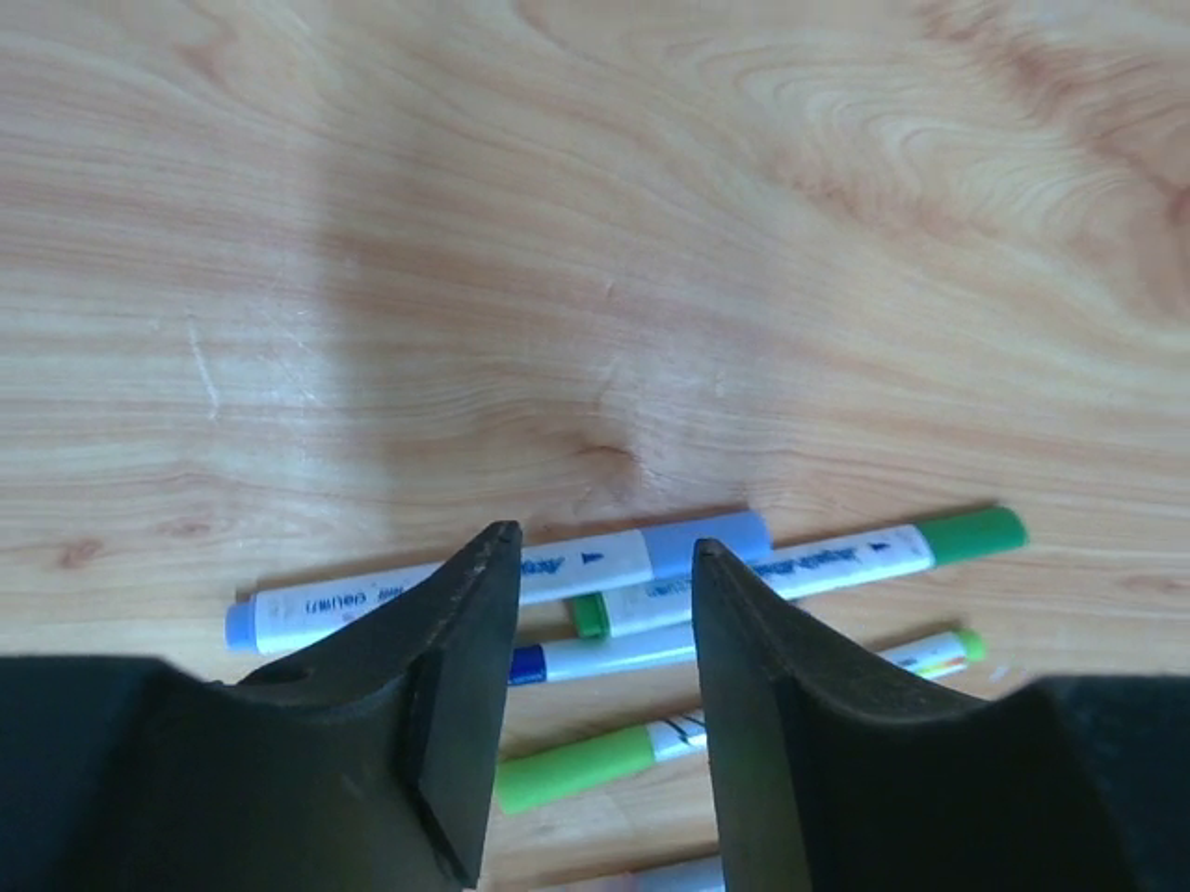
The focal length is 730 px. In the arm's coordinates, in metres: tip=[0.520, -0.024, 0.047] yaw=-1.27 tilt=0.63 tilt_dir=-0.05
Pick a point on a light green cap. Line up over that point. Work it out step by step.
Light green cap: at (588, 612)
Where the gripper would land: (580, 504)
Error right in the picture ~ 0.001 m
Error up in the picture ~ -0.026 m
Picture right, in the arm's axes = (cos(yaw), sin(yaw)) = (cos(-1.27), sin(-1.27)) = (0.296, -0.955)
Picture up, in the arm's axes = (-sin(yaw), cos(yaw)) = (0.955, 0.296)
Move = error right * picture right + error up * picture up = 0.001 * (0.296, -0.955) + (-0.026) * (0.955, 0.296) = (-0.025, -0.009) m
New position = tip + move = (0.520, -0.024) + (-0.025, -0.009) = (0.495, -0.033) m
Distance to move = sqrt((-0.025)**2 + (-0.009)**2) = 0.027 m
Already lined up (within 0.02 m)? 0.027 >= 0.02, so no
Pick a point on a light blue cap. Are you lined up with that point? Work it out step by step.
Light blue cap: at (242, 614)
Where the gripper would land: (580, 504)
Error right in the picture ~ -0.074 m
Error up in the picture ~ -0.017 m
Picture right, in the arm's axes = (cos(yaw), sin(yaw)) = (cos(-1.27), sin(-1.27)) = (0.296, -0.955)
Picture up, in the arm's axes = (-sin(yaw), cos(yaw)) = (0.955, 0.296)
Move = error right * picture right + error up * picture up = -0.074 * (0.296, -0.955) + (-0.017) * (0.955, 0.296) = (-0.038, 0.066) m
New position = tip + move = (0.520, -0.024) + (-0.038, 0.066) = (0.482, 0.042) m
Distance to move = sqrt((-0.038)**2 + 0.066**2) = 0.076 m
Lined up (within 0.02 m)? 0.076 >= 0.02, so no
